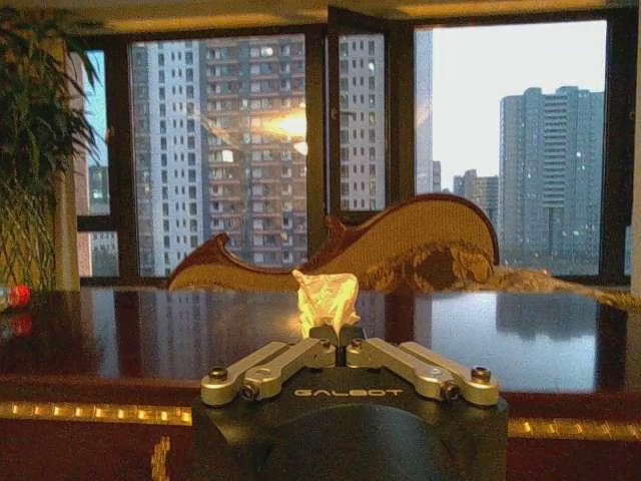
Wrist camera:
The depth at the spot at [252, 268] is 5.9 feet.
The camera is separated from the spot at [210, 154] by 7.8 feet.
The spot at [322, 20] is at a depth of 7.4 feet.
Of the spot at [526, 287] and the spot at [281, 109], the shallower in depth is the spot at [526, 287].
Measured in 3D, the distance from the spot at [525, 164] to the spot at [379, 145] is 2.8 feet.
The real-world distance between the spot at [210, 154] and the spot at [281, 109] is approximately 1.7 feet.
Relative to the camera, the spot at [525, 164] sits at a depth of 7.4 feet.
